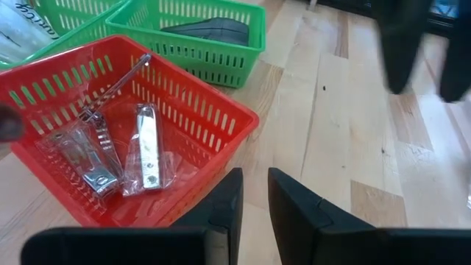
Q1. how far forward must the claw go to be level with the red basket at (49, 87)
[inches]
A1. Around 3.2 inches.

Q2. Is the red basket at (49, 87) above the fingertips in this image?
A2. Yes.

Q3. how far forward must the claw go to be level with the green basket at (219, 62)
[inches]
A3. Around 6.1 inches.

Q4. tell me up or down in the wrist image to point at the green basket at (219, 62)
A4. Up.

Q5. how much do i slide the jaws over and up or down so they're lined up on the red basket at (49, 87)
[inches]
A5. 5.9 inches to the left / 1.1 inches up.

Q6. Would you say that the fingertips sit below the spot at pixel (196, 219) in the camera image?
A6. No.

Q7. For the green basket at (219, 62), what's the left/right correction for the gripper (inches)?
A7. 1.1 inches to the left.

